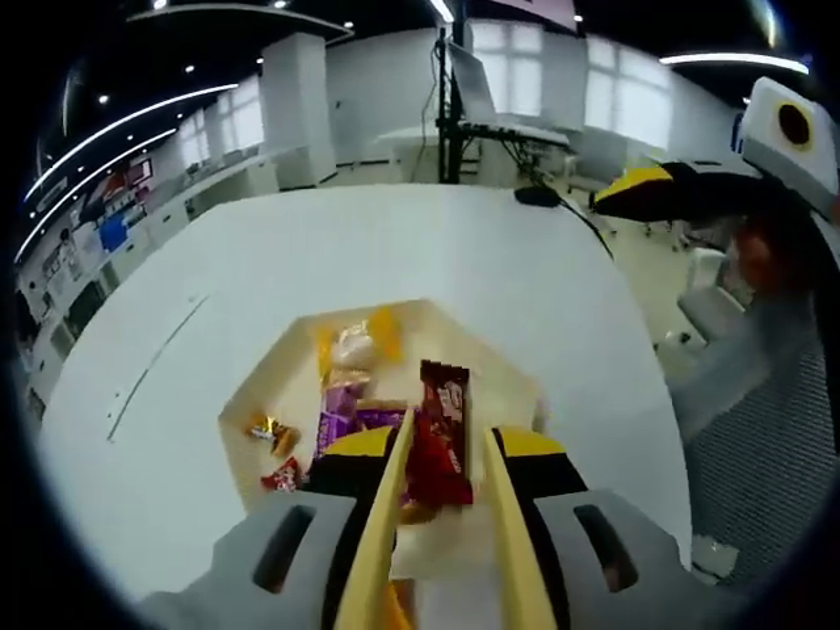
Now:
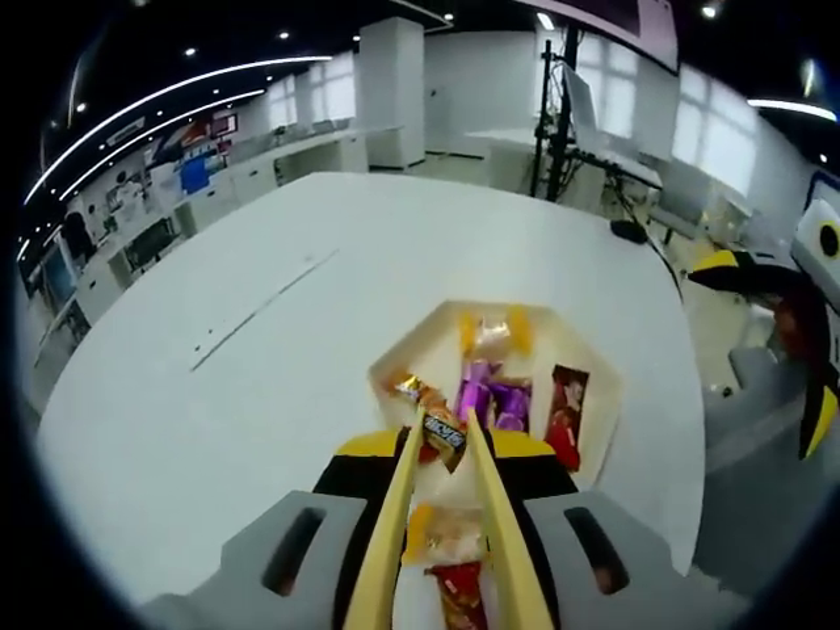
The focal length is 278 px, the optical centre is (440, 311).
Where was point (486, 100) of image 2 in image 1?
[391, 103]
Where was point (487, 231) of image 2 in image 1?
[369, 229]
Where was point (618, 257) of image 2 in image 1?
[527, 226]
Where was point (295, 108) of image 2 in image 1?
[207, 142]
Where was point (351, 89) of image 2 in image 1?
[258, 114]
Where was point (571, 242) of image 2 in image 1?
[467, 220]
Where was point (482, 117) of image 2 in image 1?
[388, 120]
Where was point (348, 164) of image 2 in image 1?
[258, 191]
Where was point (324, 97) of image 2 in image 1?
[233, 127]
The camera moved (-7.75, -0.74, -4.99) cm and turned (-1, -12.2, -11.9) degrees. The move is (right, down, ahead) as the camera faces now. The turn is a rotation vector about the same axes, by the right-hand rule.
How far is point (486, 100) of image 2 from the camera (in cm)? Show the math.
Match in image 1: (391, 103)
Lens distortion: too large to triangulate
Estimated depth ~ 334.7 cm
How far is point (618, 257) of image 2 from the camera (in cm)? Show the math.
Match in image 1: (527, 226)
Lens distortion: too large to triangulate
Estimated depth ~ 43.2 cm
